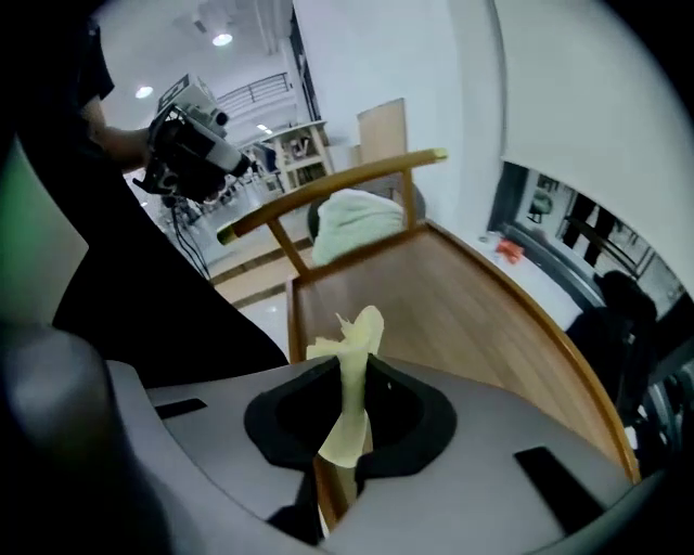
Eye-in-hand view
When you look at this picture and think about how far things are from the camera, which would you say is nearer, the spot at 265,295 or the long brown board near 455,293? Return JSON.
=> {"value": "long brown board near 455,293"}
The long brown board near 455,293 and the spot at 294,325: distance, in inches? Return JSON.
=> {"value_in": 8.8}
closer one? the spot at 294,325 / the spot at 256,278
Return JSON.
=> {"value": "spot at 294,325"}
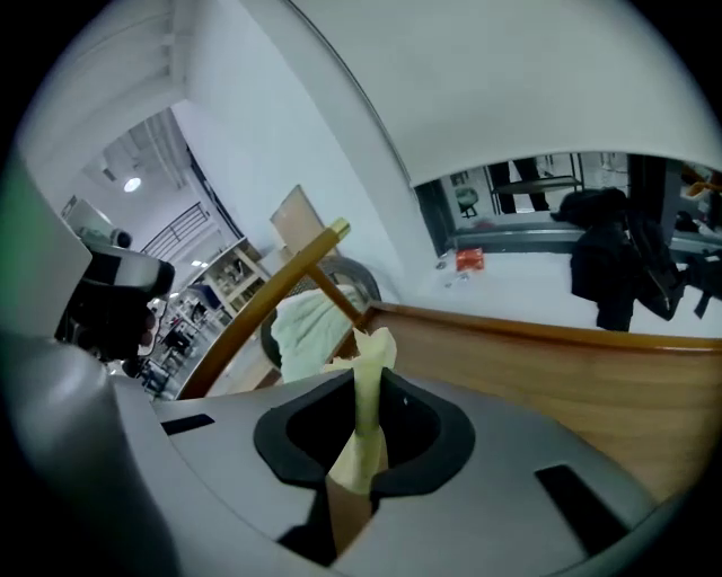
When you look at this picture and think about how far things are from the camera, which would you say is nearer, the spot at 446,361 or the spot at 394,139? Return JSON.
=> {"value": "spot at 446,361"}
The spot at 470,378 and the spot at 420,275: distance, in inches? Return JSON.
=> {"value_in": 23.2}
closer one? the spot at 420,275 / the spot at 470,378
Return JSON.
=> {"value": "spot at 470,378"}
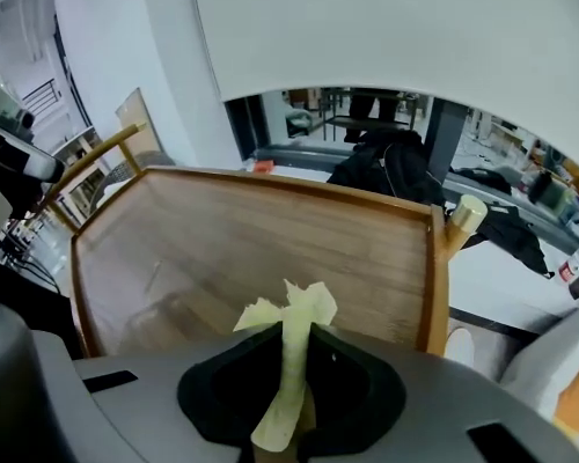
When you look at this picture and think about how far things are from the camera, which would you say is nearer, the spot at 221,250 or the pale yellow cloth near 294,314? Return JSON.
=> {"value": "pale yellow cloth near 294,314"}
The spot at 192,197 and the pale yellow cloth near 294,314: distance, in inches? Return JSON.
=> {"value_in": 9.5}
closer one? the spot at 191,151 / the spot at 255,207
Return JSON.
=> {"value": "spot at 255,207"}
